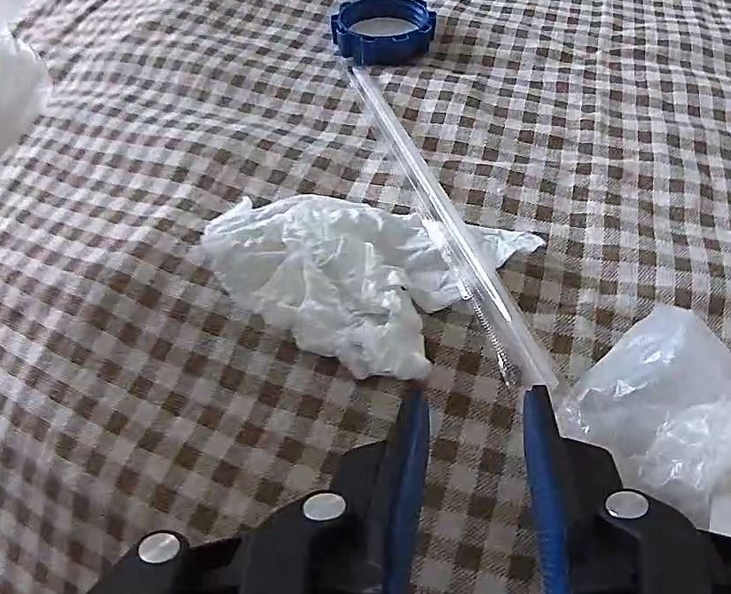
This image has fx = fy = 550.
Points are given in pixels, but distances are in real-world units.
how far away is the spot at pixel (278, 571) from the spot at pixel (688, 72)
263 mm
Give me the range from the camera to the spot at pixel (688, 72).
212 mm
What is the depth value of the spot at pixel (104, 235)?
182 mm
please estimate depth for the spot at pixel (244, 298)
162 mm
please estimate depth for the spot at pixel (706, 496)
103 mm
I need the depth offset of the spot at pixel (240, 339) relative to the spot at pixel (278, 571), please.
87 mm
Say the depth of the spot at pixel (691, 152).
183 mm
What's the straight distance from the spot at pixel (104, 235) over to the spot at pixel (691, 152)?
227 mm
